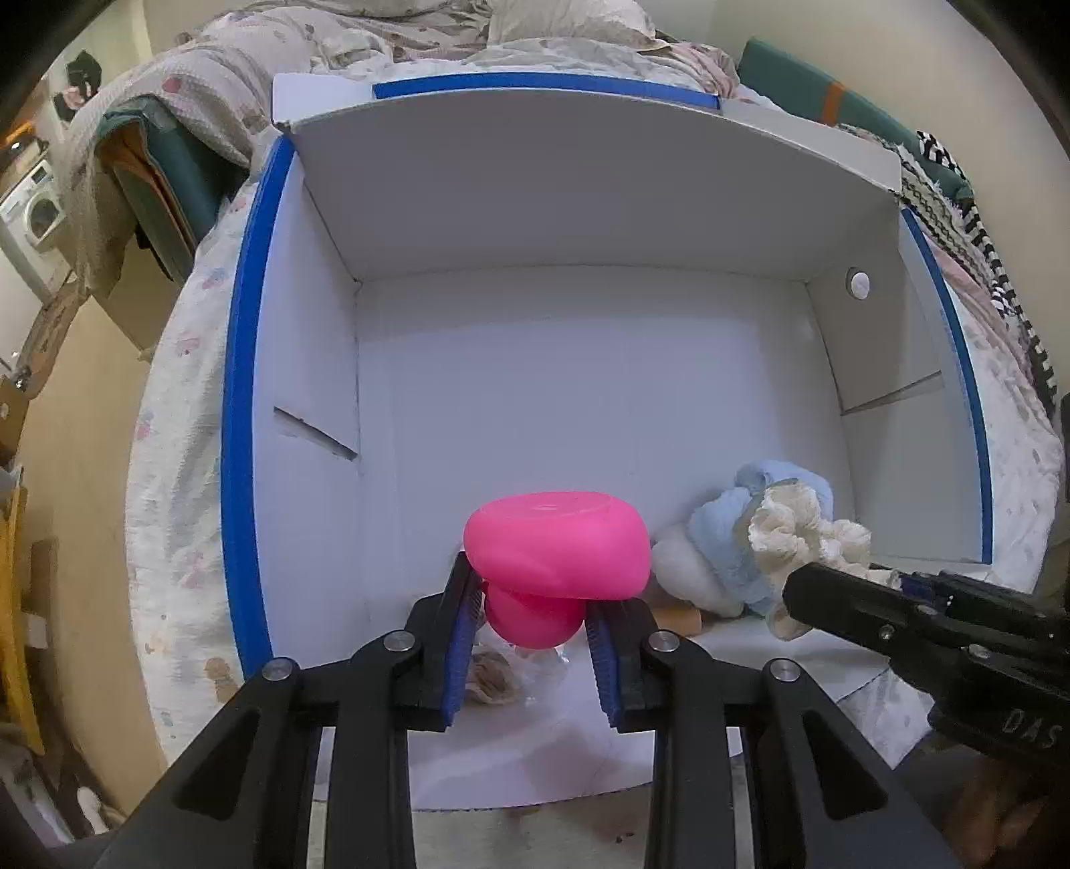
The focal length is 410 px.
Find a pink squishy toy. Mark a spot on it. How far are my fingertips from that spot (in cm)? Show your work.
Where the fingertips would meet: pixel (529, 562), depth ≈ 13.1 cm
Pink squishy toy: pixel (548, 553), depth ≈ 8.7 cm
Ahead = object depth − fingertip depth = 8.7 − 13.1 = -4.4 cm
Right of the fingertips ≈ 0.4 cm
Down from the fingertips ≈ -1.3 cm
Straight-line distance = √(ahead² + right² + down²) = √((-4.4)² + 0.4² + (-1.3)²) = 4.6 cm
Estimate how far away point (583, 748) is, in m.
0.10
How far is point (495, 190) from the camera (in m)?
0.16
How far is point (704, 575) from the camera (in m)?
0.17
